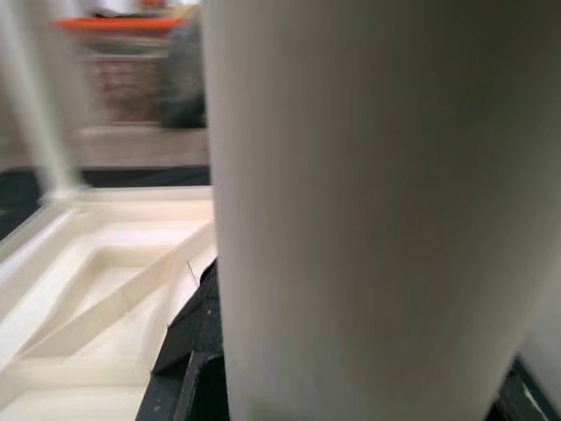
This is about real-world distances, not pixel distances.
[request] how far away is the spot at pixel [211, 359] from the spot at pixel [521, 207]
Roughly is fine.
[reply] About 5cm
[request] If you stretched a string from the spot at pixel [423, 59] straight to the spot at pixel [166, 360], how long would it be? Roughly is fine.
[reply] About 6cm
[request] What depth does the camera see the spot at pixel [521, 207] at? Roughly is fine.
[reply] About 4cm
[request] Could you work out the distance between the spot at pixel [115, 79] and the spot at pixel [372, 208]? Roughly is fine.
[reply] About 101cm
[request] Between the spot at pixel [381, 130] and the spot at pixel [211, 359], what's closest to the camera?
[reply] The spot at pixel [381, 130]
